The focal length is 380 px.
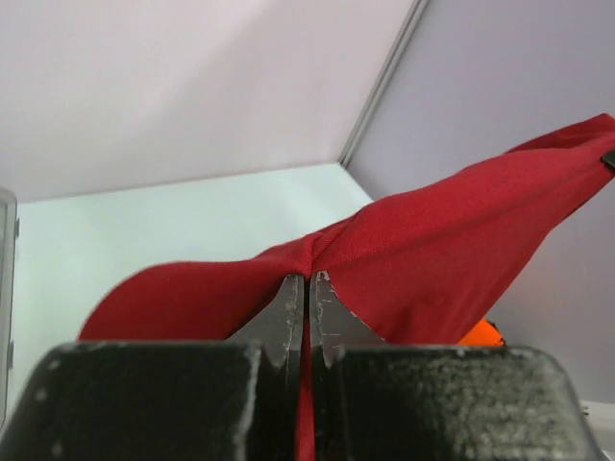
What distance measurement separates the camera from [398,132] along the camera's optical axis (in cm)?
104.3

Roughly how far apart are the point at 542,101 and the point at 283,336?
874mm

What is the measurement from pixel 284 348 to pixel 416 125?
39.60 inches

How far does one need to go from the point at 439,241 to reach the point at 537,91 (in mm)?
740

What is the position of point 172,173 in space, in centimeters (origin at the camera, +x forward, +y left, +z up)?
(84.1, 31.4, 12.8)

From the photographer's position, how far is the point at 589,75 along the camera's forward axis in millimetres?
690

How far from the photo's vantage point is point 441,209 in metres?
0.20

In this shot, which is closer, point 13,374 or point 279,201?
point 13,374

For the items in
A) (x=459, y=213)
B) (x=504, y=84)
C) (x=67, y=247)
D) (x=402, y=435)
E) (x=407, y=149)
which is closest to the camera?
(x=402, y=435)

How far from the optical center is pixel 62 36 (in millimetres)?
538

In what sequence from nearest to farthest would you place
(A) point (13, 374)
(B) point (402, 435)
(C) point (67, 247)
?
(B) point (402, 435) < (A) point (13, 374) < (C) point (67, 247)

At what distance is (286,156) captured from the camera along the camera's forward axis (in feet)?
3.39

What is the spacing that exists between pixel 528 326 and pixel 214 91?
874mm

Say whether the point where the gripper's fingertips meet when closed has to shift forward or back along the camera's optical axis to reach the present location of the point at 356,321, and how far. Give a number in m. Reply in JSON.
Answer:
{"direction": "back", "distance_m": 0.057}

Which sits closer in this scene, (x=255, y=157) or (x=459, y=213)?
(x=459, y=213)

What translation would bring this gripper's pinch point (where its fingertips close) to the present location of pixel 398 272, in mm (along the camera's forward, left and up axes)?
(37, -45, -3)

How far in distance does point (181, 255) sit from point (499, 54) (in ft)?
2.58

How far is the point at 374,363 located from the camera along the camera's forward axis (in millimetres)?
33

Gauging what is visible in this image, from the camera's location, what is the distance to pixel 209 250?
0.77m

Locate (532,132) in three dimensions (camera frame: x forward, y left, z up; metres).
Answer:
(0.782, -0.462, 0.206)

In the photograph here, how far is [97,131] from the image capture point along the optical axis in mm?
669

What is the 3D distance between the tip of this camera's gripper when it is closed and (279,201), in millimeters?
821

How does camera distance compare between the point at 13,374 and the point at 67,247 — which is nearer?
the point at 13,374

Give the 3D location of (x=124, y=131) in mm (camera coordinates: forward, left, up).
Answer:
(700, 353, 186)

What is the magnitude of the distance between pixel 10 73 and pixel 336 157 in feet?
2.70

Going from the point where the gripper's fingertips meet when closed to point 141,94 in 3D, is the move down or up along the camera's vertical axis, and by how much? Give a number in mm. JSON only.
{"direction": "up", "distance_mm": 261}

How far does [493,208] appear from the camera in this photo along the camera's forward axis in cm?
22.5
